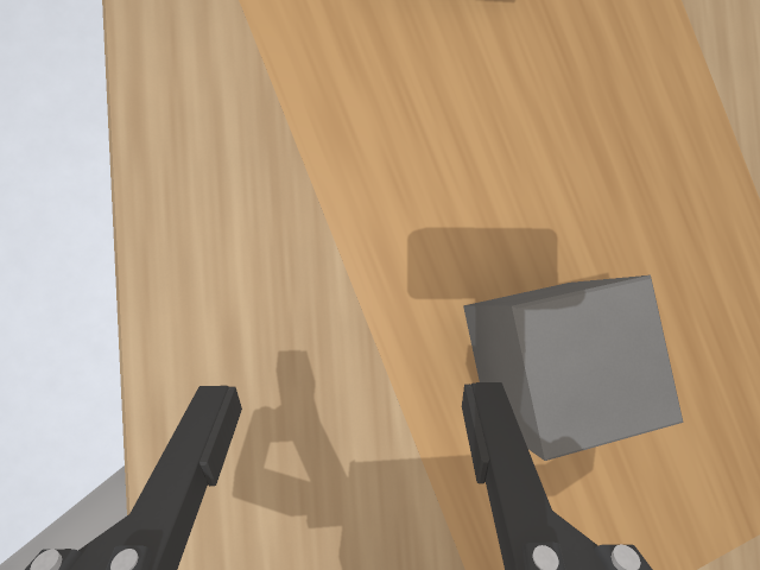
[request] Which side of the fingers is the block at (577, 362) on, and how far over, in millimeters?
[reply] 73 mm right
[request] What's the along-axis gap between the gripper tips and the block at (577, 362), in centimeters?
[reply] 1.7 cm
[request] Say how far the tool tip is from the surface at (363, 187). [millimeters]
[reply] 96 mm
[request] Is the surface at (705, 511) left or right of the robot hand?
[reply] right
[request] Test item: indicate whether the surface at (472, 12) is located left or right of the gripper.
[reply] right
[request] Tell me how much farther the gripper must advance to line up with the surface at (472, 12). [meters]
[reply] 0.146 m
